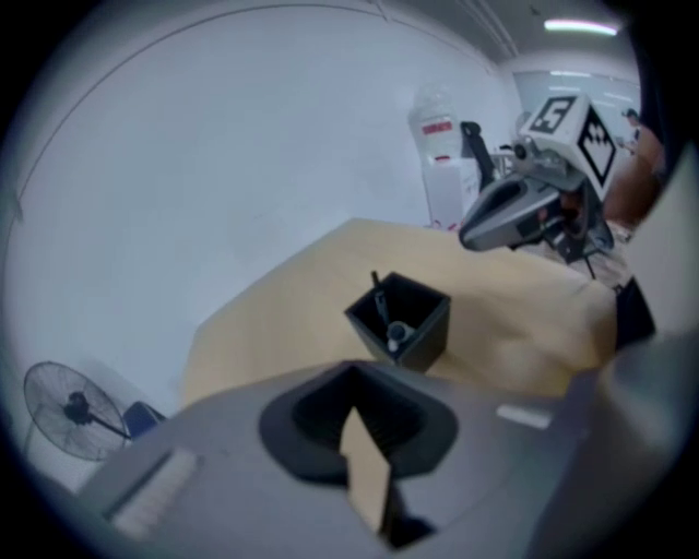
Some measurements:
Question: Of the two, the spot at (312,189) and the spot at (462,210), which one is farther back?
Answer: the spot at (462,210)

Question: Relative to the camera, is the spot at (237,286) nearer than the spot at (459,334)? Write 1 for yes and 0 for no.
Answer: 0

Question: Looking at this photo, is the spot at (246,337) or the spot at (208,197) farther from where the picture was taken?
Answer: the spot at (208,197)

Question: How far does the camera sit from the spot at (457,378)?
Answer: 0.183 meters

